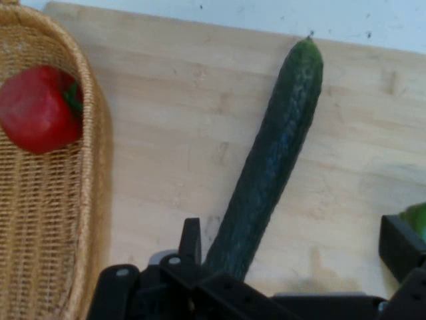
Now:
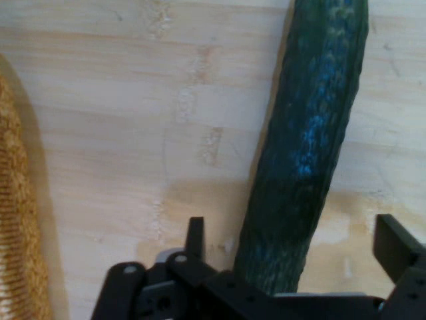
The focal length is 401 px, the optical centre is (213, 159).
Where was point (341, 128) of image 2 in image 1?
[297, 144]
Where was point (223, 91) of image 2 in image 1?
[232, 120]
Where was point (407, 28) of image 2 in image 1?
[350, 94]
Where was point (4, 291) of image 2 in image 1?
[88, 202]
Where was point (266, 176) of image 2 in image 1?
[248, 166]
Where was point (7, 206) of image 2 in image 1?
[95, 162]
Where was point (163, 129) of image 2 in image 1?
[191, 139]
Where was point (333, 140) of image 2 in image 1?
[291, 150]
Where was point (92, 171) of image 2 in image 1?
[142, 161]
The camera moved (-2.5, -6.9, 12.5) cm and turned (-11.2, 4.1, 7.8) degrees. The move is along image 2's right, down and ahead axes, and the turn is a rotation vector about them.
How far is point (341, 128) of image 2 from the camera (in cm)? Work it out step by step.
In image 1: (297, 144)
Lens distortion: small
With the camera's turn undone = (297, 144) rotated by (11.2, -4.1, -7.8) degrees = (261, 55)
Parallax in x = 261 - 341 = -80 px
Pixels from centre = 261 - 213 = 48 px
Depth = (focal length * move right - pixels from centre * move ahead) / parallax = (401 * (-2.5) - 48 * 12.5) / (-80) = (-1002.5 - 600) / (-80) = -1602.5 / (-80) = 20.0 cm
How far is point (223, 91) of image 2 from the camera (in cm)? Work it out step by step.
In image 1: (232, 120)
Lens distortion: small
With the camera's turn undone = (232, 120) rotated by (11.2, -4.1, -7.8) degrees = (192, 38)
Parallax in y = 38 - 91 = -53 px
Pixels from centre = 38 - 159 = -121 px
Depth = (focal length * move down - pixels from centre * move ahead) / parallax = (401 * (-6.9) - (-121) * 12.5) / (-53) = (-2766.9 - (-1512.5)) / (-53) = -1254.4 / (-53) = 23.7 cm
